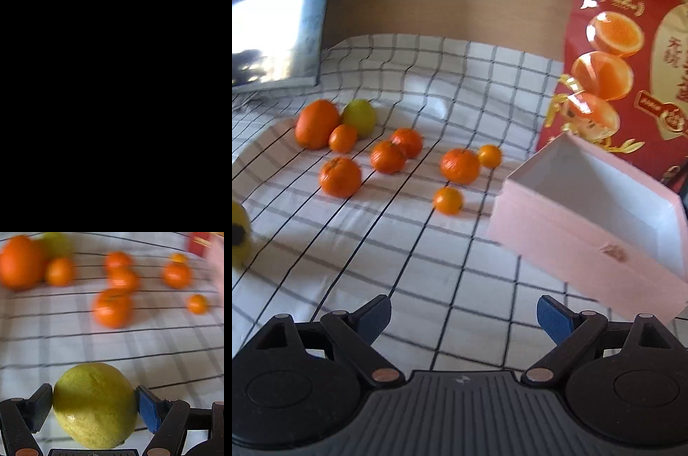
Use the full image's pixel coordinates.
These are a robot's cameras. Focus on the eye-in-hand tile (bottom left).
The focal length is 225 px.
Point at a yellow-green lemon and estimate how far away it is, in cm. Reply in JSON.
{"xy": [95, 413], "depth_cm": 12.0}
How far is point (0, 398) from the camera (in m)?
0.192
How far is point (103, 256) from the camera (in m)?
0.390
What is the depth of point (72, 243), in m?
0.338
